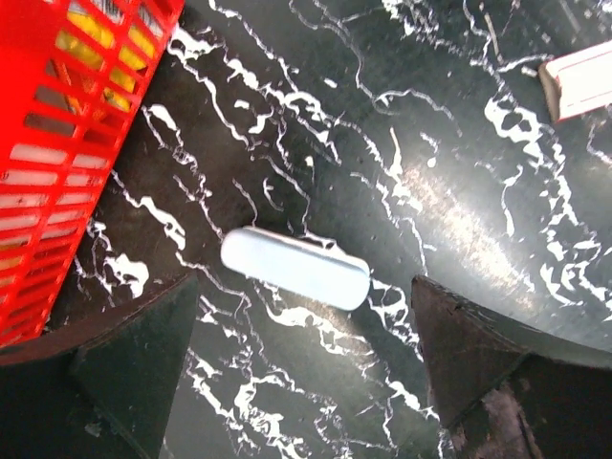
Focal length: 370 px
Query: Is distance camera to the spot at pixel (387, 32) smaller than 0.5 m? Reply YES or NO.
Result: YES
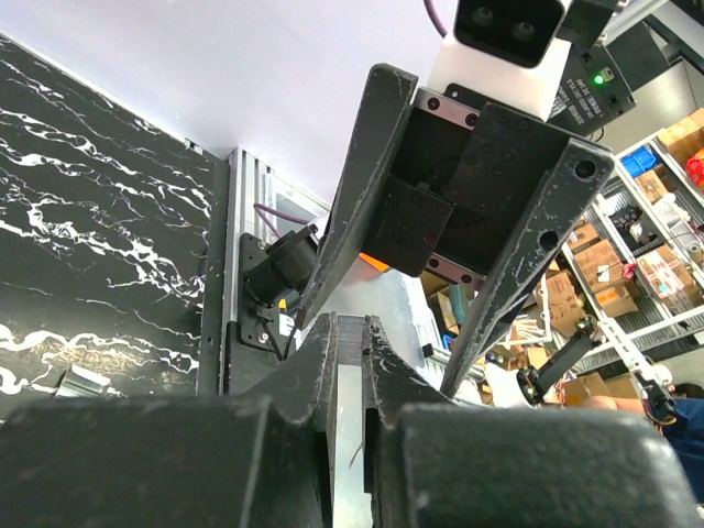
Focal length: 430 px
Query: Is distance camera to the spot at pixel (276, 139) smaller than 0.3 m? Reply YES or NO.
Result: NO
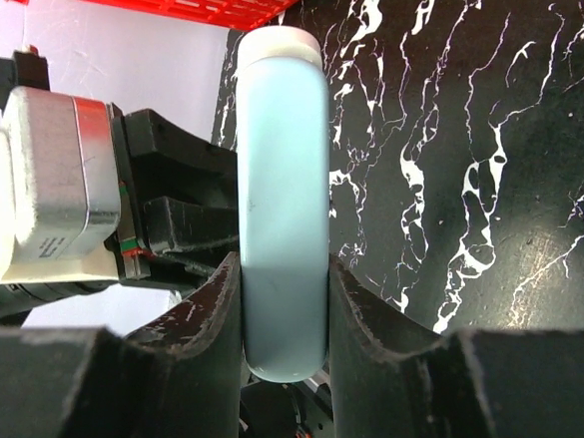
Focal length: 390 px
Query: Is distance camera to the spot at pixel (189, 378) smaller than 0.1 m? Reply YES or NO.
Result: YES
